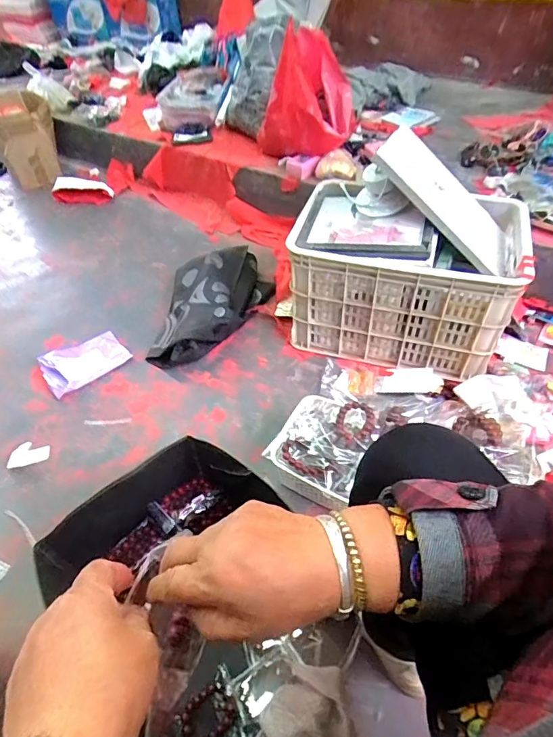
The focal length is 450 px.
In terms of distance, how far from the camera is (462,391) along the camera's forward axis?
1000 millimetres

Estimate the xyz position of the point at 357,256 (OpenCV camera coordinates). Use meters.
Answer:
(0.167, -0.232, 0.924)

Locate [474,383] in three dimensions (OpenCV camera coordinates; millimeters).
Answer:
(441, 34, 993)

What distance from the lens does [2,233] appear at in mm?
1708

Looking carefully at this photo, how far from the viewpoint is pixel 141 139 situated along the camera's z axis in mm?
1867

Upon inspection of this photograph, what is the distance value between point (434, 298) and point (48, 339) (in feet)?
3.342

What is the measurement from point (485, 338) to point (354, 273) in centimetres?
31.8

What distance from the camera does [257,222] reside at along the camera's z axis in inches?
65.67

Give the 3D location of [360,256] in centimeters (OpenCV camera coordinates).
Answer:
(17.4, -23.1, 92.4)

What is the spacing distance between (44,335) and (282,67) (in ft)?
3.904

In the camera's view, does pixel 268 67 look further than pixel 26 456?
Yes

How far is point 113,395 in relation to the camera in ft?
3.623

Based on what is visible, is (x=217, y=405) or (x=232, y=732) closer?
(x=232, y=732)

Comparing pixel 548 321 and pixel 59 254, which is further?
pixel 59 254

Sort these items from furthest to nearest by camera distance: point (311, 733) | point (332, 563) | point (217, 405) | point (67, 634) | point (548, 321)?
point (548, 321) > point (217, 405) > point (311, 733) > point (332, 563) > point (67, 634)

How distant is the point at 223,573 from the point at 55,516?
29.93 inches

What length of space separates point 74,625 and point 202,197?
1780mm

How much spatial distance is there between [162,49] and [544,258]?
225.6cm

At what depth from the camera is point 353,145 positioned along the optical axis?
161.4 cm

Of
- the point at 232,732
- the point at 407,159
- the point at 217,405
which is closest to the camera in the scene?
the point at 232,732

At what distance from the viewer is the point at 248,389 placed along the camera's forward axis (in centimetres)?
110.6

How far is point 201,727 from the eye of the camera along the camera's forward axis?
25.19 inches

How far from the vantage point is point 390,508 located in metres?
0.303
